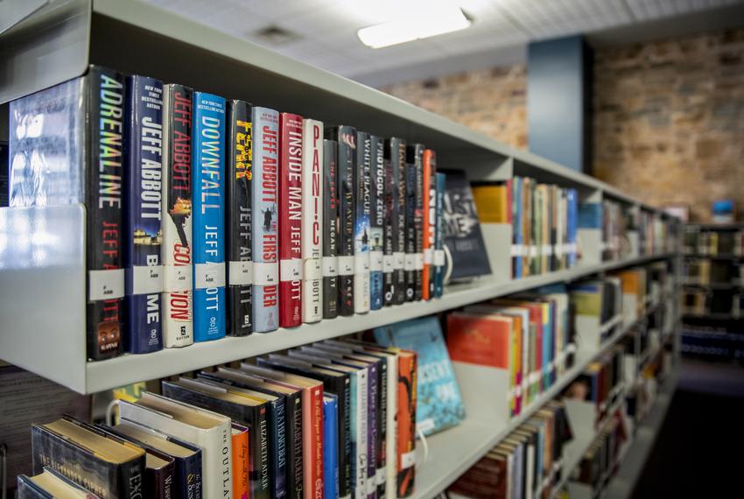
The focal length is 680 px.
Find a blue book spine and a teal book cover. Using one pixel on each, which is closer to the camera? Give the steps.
Blue book spine: pixel (143, 214), depth: about 58.4 cm
Teal book cover: pixel (430, 372), depth: about 123.5 cm
Comparison: 58.4 < 123.5
Closer to the camera: blue book spine
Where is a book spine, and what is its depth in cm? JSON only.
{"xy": [105, 214], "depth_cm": 56.1}
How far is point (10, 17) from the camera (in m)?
0.610
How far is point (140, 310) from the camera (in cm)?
58.6
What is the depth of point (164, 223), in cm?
60.4
